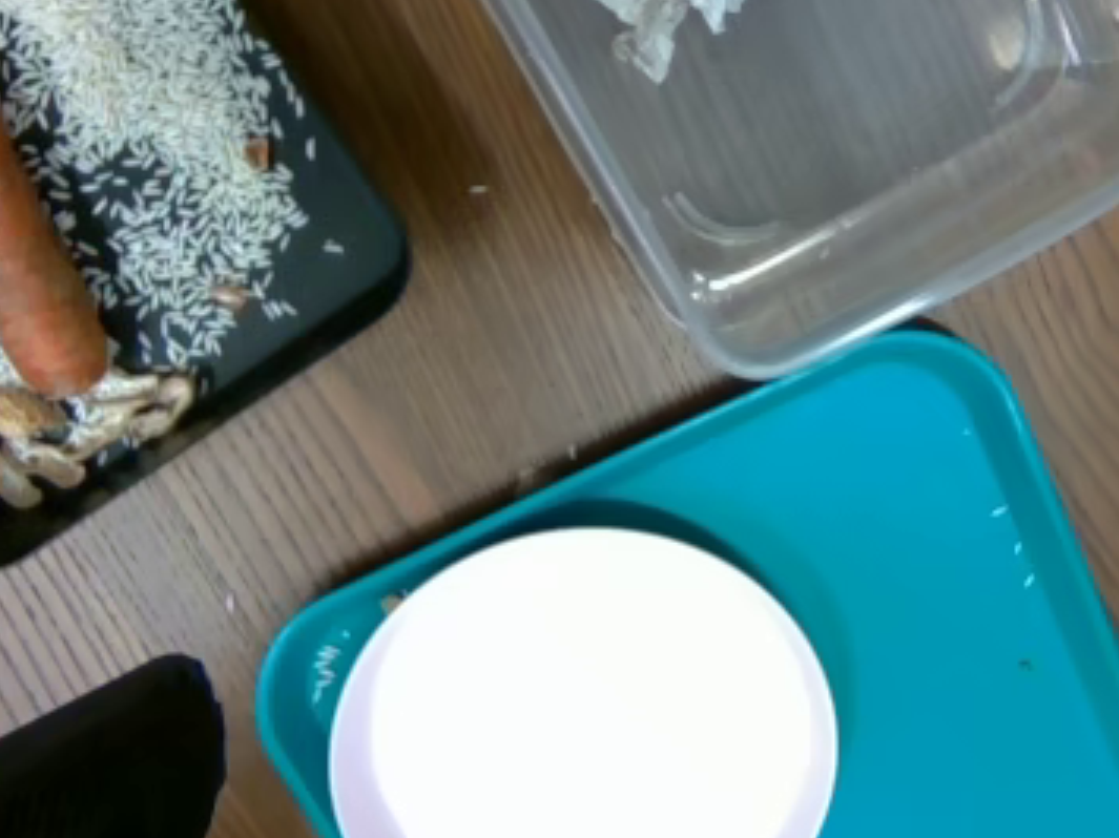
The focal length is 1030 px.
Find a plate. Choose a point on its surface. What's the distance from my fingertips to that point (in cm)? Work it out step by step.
Where the fingertips would meet: pixel (704, 715), depth ≈ 9.5 cm
Plate: pixel (584, 726), depth ≈ 38.2 cm
Ahead = object depth − fingertip depth = 38.2 − 9.5 = 28.7 cm
Right of the fingertips ≈ -4.8 cm
Down from the fingertips ≈ 10.6 cm
Distance = √(ahead² + right² + down²) = √(28.7² + (-4.8)² + 10.6²) = 31.0 cm
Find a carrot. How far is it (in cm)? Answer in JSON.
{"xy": [1, 193], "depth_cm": 30.9}
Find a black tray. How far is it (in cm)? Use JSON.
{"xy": [301, 256], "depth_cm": 34.2}
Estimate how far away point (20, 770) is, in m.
0.070
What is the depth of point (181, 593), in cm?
36.5
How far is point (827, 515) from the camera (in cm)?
39.2
